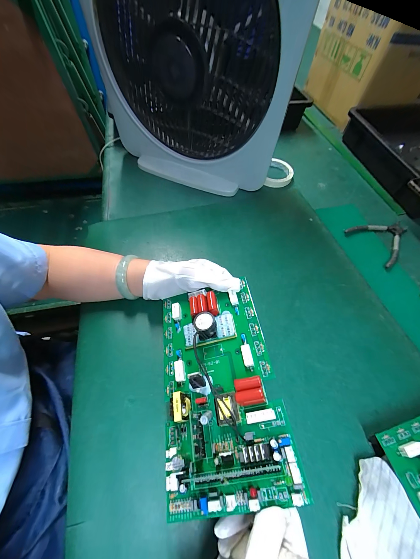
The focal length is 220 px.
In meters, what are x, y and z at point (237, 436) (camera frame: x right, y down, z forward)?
(0.027, 0.153, 0.212)

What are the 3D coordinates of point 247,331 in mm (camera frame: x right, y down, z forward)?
(46, 63, 266)

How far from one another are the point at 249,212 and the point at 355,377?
0.36 m

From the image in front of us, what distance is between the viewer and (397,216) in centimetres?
50.3

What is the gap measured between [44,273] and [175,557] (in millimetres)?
373

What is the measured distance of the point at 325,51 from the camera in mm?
705

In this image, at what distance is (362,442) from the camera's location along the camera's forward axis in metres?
0.28

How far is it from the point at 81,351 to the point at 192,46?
0.48 metres

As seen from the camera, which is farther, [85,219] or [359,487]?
[85,219]

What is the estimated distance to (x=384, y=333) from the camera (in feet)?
1.19

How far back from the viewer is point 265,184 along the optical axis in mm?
526

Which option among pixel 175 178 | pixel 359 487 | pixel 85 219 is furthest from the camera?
pixel 85 219

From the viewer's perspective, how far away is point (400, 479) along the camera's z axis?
247 mm

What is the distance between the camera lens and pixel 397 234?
47.3cm

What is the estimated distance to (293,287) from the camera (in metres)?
0.40

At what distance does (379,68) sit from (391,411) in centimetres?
79.3

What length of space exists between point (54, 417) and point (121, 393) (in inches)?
4.67

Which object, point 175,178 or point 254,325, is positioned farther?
point 175,178

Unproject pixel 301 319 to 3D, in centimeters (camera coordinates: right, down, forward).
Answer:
(15.5, 6.7, 37.0)

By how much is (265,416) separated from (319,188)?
545 mm

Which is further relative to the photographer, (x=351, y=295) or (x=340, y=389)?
(x=351, y=295)

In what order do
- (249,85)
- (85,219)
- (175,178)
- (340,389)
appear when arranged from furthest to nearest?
(85,219), (175,178), (249,85), (340,389)

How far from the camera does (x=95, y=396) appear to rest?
11.55 inches
